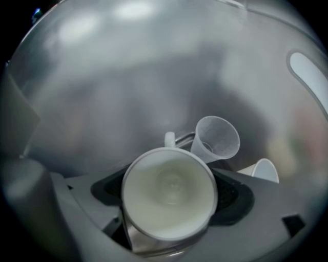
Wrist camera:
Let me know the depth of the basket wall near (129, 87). Close to 24.4 cm.
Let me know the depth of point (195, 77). Close to 29.7 cm.
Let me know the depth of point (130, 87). Close to 24.5 cm.
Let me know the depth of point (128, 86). Close to 24.0 cm.
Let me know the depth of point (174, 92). Close to 31.3 cm.
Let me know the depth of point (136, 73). Close to 22.4 cm.
